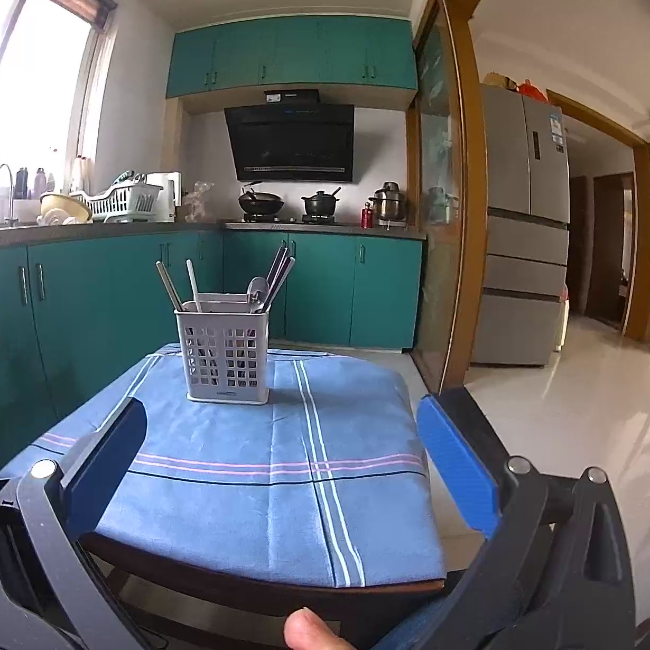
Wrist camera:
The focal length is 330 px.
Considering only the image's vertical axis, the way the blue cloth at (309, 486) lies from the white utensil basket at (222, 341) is down.
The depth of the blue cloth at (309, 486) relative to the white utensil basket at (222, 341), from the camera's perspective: closer.
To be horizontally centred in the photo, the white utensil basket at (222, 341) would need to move right.
